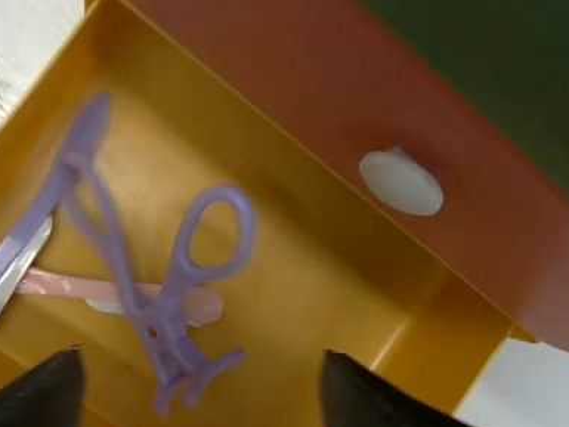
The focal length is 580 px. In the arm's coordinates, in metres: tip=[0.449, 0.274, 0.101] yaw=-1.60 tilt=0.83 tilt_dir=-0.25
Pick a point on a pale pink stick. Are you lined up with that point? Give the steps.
Pale pink stick: at (49, 282)
Going straight down, the gripper lands at: (149, 319)
Gap right in the picture ≈ -0.040 m
Gap up in the picture ≈ 0.016 m
Picture right, in the arm's axes = (cos(yaw), sin(yaw)) = (cos(-1.60), sin(-1.60)) = (-0.029, -1.000)
Picture up, in the arm's axes = (-sin(yaw), cos(yaw)) = (1.000, -0.029)
Move = gap right × picture right + gap up × picture up = -0.040 × (-0.029, -1.000) + 0.016 × (1.000, -0.029) = (0.017, 0.040) m
Goal = tip + move = (0.449, 0.274) + (0.017, 0.040) = (0.466, 0.314) m
Distance to move = √(0.017² + 0.040²) = 0.043 m
Lined up (within 0.02 m)? 0.043 ≥ 0.02, so no
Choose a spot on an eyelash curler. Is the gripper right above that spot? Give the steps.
Eyelash curler: at (175, 275)
Going straight down, the gripper lands at: (149, 319)
Gap right in the picture ≈ 0.010 m
Gap up in the picture ≈ 0.017 m
Picture right, in the arm's axes = (cos(yaw), sin(yaw)) = (cos(-1.60), sin(-1.60)) = (-0.029, -1.000)
Picture up, in the arm's axes = (-sin(yaw), cos(yaw)) = (1.000, -0.029)
Move = gap right × picture right + gap up × picture up = 0.010 × (-0.029, -1.000) + 0.017 × (1.000, -0.029) = (0.017, -0.010) m
Goal = tip + move = (0.449, 0.274) + (0.017, -0.010) = (0.466, 0.264) m
Distance to move = √(0.017² + (-0.010)²) = 0.01972 m
Lined up (within 0.02 m)? 0.01972 < 0.02, so yes
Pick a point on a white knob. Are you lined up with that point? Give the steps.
White knob: at (401, 182)
Going straight down, the gripper lands at: (149, 319)
Gap right in the picture ≈ 0.045 m
Gap up in the picture ≈ 0.043 m
Picture right, in the arm's axes = (cos(yaw), sin(yaw)) = (cos(-1.60), sin(-1.60)) = (-0.029, -1.000)
Picture up, in the arm's axes = (-sin(yaw), cos(yaw)) = (1.000, -0.029)
Move = gap right × picture right + gap up × picture up = 0.045 × (-0.029, -1.000) + 0.043 × (1.000, -0.029) = (0.042, -0.046) m
Goal = tip + move = (0.449, 0.274) + (0.042, -0.046) = (0.491, 0.228) m
Distance to move = √(0.042² + (-0.046)²) = 0.062 m
Lined up (within 0.02 m)? 0.062 ≥ 0.02, so no
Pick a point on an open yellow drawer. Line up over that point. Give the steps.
Open yellow drawer: at (352, 312)
Going straight down, the gripper lands at: (149, 319)
Gap right in the picture ≈ 0.091 m
Gap up in the picture ≈ 0.000 m
Picture right, in the arm's axes = (cos(yaw), sin(yaw)) = (cos(-1.60), sin(-1.60)) = (-0.029, -1.000)
Picture up, in the arm's axes = (-sin(yaw), cos(yaw)) = (1.000, -0.029)
Move = gap right × picture right + gap up × picture up = 0.091 × (-0.029, -1.000) + 0.000 × (1.000, -0.029) = (-0.003, -0.091) m
Goal = tip + move = (0.449, 0.274) + (-0.003, -0.091) = (0.446, 0.183) m
Distance to move = √((-0.003)² + (-0.091)²) = 0.091 m
Lined up before the move (within 0.02 m)? 0.091 ≥ 0.02, so no
